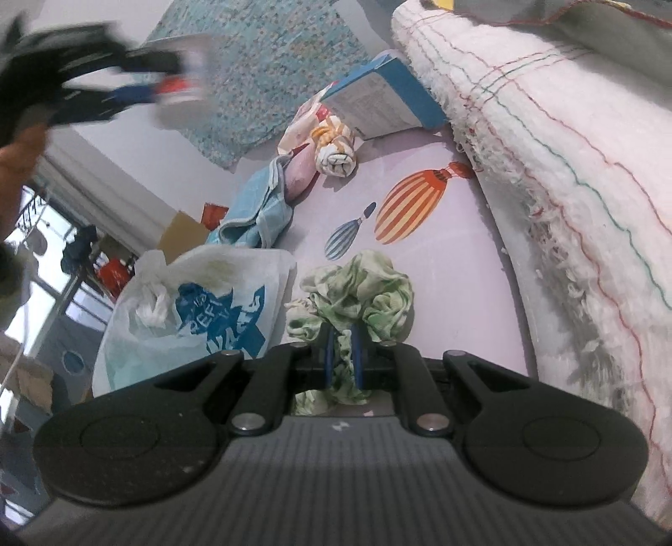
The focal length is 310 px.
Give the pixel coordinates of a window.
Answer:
(46, 260)

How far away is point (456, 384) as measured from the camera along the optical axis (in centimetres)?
7.5

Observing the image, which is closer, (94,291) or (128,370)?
(128,370)

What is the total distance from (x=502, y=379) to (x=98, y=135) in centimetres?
221.0

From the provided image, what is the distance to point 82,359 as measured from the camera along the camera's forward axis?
6.255ft

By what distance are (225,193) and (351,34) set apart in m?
1.30

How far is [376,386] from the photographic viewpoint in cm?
8.8

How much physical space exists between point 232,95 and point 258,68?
9.50 inches

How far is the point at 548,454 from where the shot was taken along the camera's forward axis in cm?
4.0

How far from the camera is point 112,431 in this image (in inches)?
1.70

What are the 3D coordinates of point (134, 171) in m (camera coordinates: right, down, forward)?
(-1.263, -0.546, 1.526)

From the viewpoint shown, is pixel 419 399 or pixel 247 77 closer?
pixel 419 399

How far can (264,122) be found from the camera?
67.78 inches

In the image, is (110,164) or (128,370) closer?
(128,370)

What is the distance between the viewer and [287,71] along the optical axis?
148.6 centimetres

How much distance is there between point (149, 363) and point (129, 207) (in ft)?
6.02

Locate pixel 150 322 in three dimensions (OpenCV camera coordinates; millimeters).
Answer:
(-147, 47, 203)

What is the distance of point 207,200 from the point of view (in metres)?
1.82
